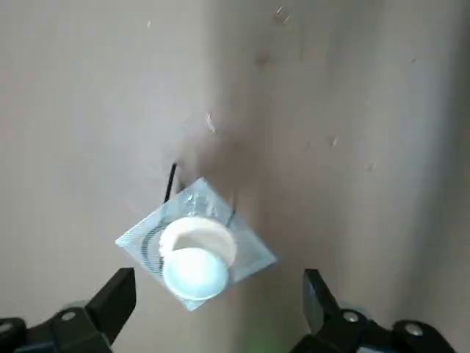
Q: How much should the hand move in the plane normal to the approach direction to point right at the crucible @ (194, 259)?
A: The alignment correction needed for the crucible @ (194, 259) in the gripper frame is 4cm left and 5cm down.
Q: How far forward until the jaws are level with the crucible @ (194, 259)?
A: The axial distance from the jaws to the crucible @ (194, 259) is 13cm.
